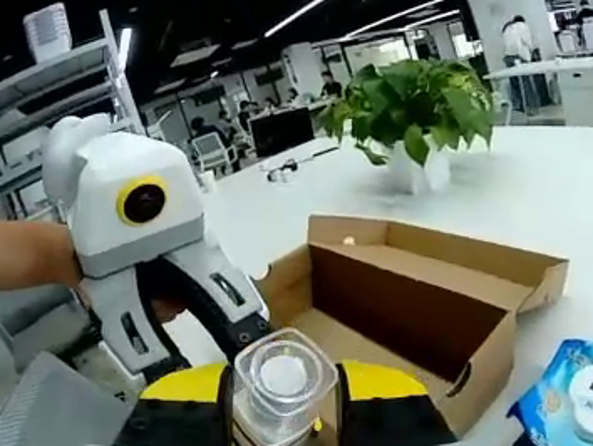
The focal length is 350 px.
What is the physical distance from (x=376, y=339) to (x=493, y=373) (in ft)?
0.563

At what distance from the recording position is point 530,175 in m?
0.620

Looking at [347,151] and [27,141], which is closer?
[347,151]

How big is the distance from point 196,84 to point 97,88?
287.8cm

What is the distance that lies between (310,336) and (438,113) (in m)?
0.479

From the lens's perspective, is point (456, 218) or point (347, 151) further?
point (347, 151)

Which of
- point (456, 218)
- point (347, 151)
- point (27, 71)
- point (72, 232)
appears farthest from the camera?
point (27, 71)

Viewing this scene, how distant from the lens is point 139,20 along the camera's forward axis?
346.5cm

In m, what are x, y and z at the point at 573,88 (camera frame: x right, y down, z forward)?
(2.326, -1.086, 2.104)

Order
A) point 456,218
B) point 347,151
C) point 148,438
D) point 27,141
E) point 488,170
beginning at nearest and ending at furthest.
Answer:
point 148,438 < point 456,218 < point 488,170 < point 347,151 < point 27,141

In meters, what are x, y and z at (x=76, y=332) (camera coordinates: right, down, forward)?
(-1.028, 0.529, 1.371)

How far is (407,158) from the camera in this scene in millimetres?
701

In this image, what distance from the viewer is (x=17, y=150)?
3.082m

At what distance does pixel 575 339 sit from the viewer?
21.7 cm

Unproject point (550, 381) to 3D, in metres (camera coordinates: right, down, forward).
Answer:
(0.191, 0.121, 0.195)

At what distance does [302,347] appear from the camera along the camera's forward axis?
0.363ft

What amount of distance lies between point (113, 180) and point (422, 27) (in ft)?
21.265

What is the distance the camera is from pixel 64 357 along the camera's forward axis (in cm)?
133.8

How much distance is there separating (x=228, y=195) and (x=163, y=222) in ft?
3.821

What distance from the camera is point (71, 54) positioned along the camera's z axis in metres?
1.695

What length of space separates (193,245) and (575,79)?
3.242 metres

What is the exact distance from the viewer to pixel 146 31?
3867mm
